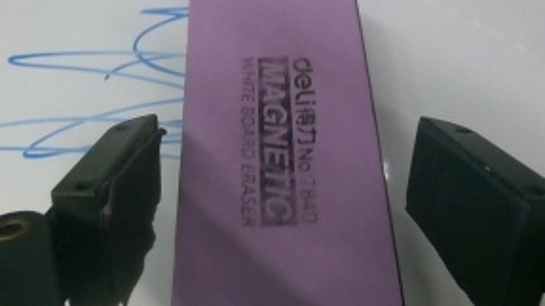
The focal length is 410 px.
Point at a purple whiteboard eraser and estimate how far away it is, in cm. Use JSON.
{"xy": [285, 287], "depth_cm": 9.1}
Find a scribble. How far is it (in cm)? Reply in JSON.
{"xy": [139, 65], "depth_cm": 15.4}
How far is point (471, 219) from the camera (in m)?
0.07
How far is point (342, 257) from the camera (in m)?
0.09
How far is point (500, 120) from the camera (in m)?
0.13
